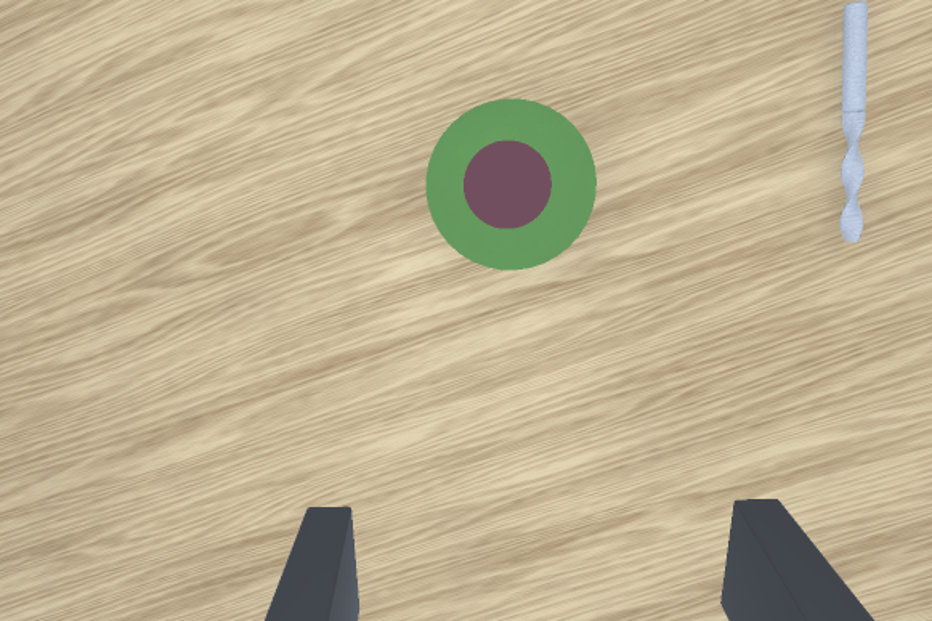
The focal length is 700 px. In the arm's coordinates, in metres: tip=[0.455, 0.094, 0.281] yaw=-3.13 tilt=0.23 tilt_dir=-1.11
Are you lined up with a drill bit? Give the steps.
Drill bit: pixel (854, 113)
Where the gripper would land: (529, 272)
Error right in the image ~ 0.162 m
Error up in the image ~ 0.080 m
Image right, in the arm's axes = (cos(yaw), sin(yaw)) = (cos(-3.13), sin(-3.13)) = (-1.000, -0.012)
Image up, in the arm's axes = (-sin(yaw), cos(yaw)) = (0.012, -1.000)
Move = error right * image right + error up * image up = 0.162 * (-1.000, -0.012) + 0.080 * (0.012, -1.000) = (-0.161, -0.082) m
Target = tip + move = (0.455, 0.094) + (-0.161, -0.082) = (0.294, 0.012) m
Length of the move = sqrt((-0.161)**2 + (-0.082)**2) = 0.181 m
Lined up (within 0.02 m)? 0.181 >= 0.02, so no
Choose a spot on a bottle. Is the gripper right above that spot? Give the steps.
Bottle: pixel (510, 183)
Where the gripper would land: (529, 272)
Error right in the image ~ -0.006 m
Error up in the image ~ 0.047 m
Image right, in the arm's axes = (cos(yaw), sin(yaw)) = (cos(-3.13), sin(-3.13)) = (-1.000, -0.012)
Image up, in the arm's axes = (-sin(yaw), cos(yaw)) = (0.012, -1.000)
Move = error right * image right + error up * image up = -0.006 * (-1.000, -0.012) + 0.047 * (0.012, -1.000) = (0.007, -0.047) m
Target = tip + move = (0.455, 0.094) + (0.007, -0.047) = (0.462, 0.047) m
Length of the move = sqrt(0.007**2 + (-0.047)**2) = 0.048 m
Lined up (within 0.02 m)? 0.048 >= 0.02, so no
